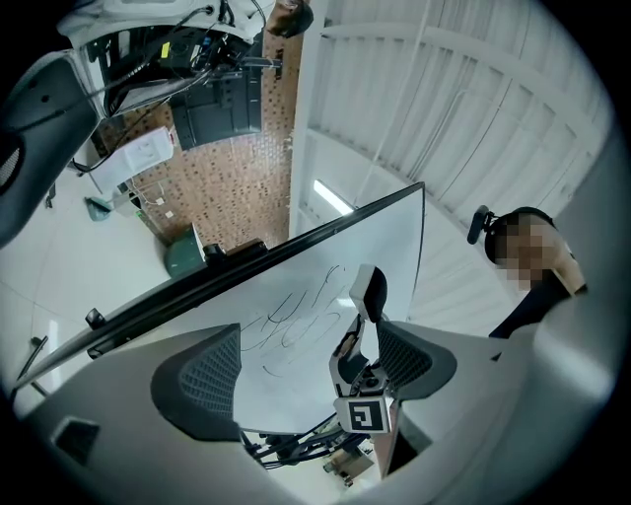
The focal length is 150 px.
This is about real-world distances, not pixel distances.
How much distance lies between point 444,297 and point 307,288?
2.356m

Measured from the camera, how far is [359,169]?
180.6 centimetres

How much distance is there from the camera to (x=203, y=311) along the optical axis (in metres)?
0.151

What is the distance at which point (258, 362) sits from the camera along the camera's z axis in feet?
0.714

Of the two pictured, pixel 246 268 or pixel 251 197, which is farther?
pixel 251 197

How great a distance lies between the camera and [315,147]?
221.1cm

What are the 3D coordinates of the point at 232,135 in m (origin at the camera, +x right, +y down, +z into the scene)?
(-0.692, -0.962, 0.986)

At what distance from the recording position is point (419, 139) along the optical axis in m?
1.132

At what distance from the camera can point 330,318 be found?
0.296 meters

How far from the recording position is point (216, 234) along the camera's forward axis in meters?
2.414

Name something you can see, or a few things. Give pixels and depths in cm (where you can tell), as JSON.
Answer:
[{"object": "strip light", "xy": [330, 196], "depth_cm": 204.5}, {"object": "brown speckled wall", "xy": [232, 181], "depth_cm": 197.5}, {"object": "white ribbed ceiling", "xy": [474, 108]}]

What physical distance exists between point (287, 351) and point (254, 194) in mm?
2658

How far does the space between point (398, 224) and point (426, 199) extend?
4.465 ft

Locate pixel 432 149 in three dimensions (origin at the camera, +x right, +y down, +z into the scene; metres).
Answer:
(1.191, -0.998, 1.086)

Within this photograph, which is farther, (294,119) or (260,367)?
(294,119)

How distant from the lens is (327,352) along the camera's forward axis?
332 mm

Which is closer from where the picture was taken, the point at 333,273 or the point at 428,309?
the point at 333,273

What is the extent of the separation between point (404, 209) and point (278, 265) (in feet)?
1.250
